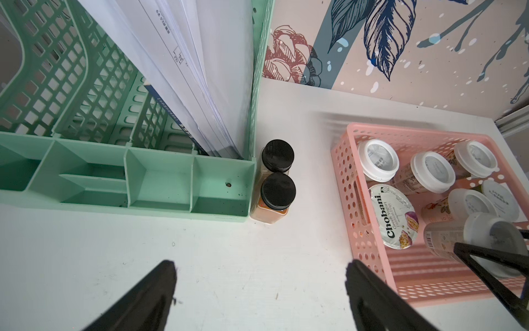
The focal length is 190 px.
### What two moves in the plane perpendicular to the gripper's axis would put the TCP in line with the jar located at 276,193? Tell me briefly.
Go 0.7 inches to the right and 1.8 inches down.

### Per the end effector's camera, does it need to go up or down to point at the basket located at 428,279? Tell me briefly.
Down in the wrist-cam view.

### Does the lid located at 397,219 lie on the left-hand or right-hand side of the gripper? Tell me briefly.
Right, I think.

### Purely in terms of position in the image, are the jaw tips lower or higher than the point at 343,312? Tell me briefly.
In the image, the jaw tips appear higher than the point at 343,312.

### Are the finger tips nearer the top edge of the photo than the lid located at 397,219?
No.

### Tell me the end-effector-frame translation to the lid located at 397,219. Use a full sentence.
Move 8.6 inches to the right, 4.9 inches down and 6.4 inches forward.

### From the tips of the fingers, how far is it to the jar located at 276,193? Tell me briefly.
Something like 5.2 inches.

